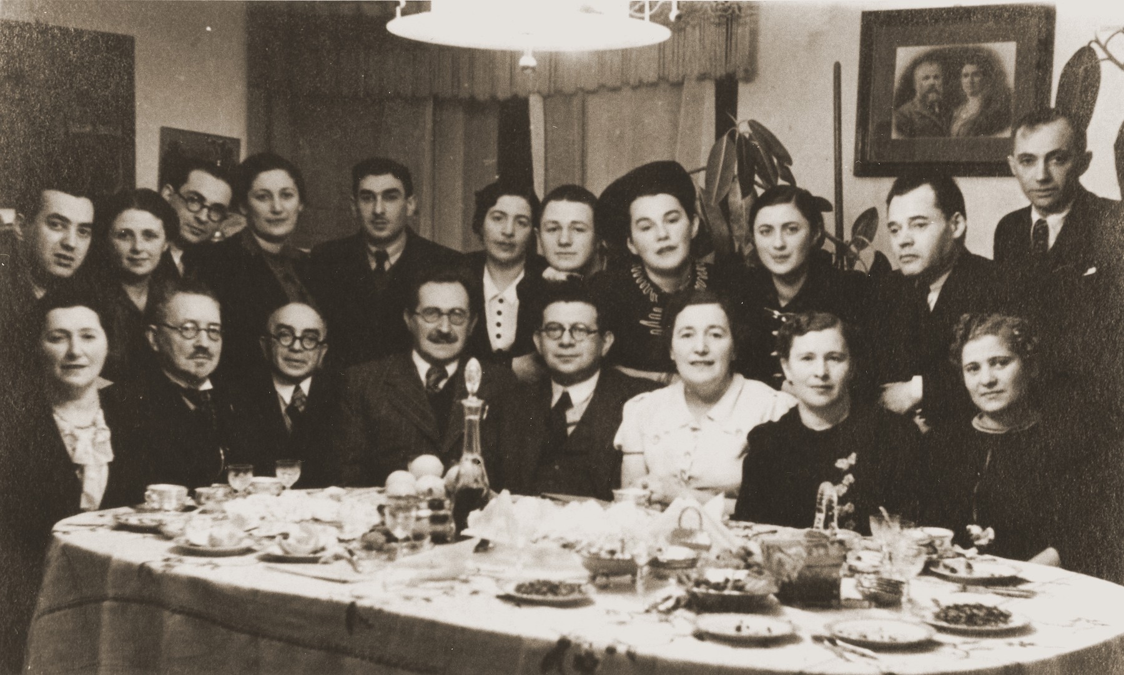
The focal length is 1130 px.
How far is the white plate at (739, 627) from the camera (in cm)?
207.0
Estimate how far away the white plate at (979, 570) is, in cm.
260.7
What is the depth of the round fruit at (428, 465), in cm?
305.1
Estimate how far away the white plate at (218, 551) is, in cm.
271.9
